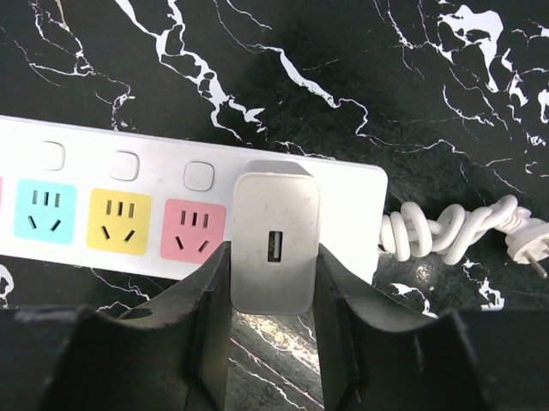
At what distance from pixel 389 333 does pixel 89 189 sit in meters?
0.181

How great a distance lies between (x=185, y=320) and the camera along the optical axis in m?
0.069

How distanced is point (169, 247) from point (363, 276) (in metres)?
0.107

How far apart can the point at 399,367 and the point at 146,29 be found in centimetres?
23.1

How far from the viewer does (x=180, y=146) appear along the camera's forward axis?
7.00 inches

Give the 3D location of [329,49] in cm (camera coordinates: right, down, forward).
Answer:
(3.2, -9.9, 20.7)

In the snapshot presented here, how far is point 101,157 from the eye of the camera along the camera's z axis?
0.179 m

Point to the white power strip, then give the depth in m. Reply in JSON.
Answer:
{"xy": [129, 171], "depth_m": 0.179}

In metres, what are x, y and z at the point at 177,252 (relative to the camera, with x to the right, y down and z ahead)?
(-0.055, 0.024, 0.184)

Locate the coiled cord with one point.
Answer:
(446, 227)

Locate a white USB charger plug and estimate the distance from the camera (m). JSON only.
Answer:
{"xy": [274, 240], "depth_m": 0.121}

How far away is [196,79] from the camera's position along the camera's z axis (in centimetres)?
20.9

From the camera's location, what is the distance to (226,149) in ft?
0.586

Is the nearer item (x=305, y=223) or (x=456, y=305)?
(x=305, y=223)

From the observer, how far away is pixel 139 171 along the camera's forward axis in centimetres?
17.9

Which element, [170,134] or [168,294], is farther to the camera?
[170,134]

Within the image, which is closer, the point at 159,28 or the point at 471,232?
the point at 471,232

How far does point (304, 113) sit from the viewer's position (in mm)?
210

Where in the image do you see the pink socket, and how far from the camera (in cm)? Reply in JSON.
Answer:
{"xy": [194, 228], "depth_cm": 18.2}

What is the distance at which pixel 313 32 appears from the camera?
20.7 centimetres
